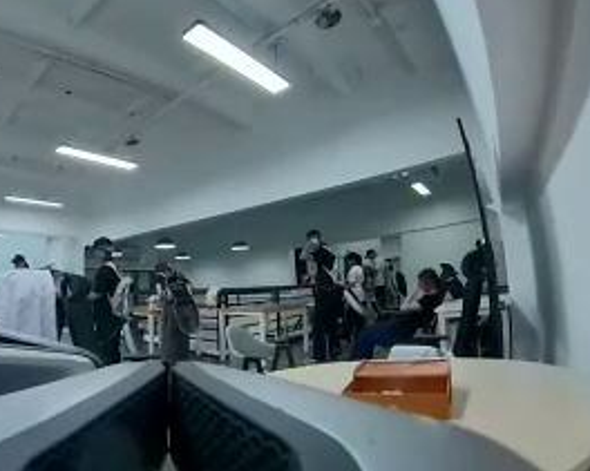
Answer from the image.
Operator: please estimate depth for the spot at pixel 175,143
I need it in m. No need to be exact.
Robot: Approx. 5.29 m
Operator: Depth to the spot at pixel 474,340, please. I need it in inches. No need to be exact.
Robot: Approx. 77 in
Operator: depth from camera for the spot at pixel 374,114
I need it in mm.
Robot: Approx. 3804 mm
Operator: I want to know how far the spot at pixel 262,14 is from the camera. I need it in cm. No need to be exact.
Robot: Approx. 246 cm
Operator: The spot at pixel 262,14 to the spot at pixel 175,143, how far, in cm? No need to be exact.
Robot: Approx. 337 cm
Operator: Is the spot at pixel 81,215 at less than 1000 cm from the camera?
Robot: Yes
